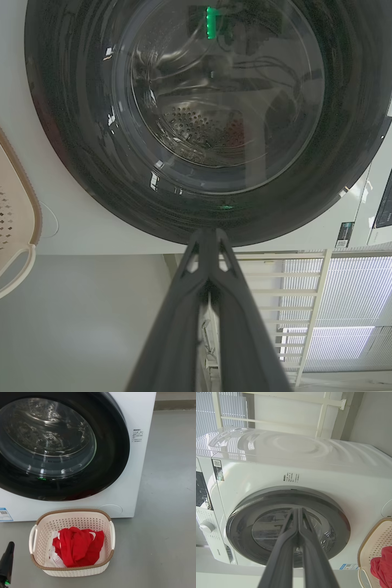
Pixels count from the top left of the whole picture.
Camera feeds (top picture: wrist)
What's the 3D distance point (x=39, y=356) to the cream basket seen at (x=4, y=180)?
About 0.495 metres
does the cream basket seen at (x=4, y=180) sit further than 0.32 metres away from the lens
Yes
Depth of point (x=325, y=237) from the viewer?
About 0.506 metres
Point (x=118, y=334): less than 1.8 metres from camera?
Yes
